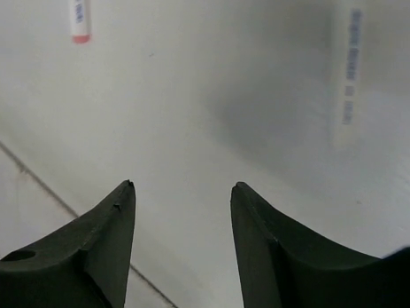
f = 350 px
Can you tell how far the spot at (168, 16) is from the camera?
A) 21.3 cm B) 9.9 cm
A
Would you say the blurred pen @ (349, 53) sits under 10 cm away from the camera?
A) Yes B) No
B
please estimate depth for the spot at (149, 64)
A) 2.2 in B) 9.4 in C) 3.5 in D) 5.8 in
B
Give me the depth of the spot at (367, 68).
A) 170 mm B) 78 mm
A
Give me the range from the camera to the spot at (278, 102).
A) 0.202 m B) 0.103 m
A
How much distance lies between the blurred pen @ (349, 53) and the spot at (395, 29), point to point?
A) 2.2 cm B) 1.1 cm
A
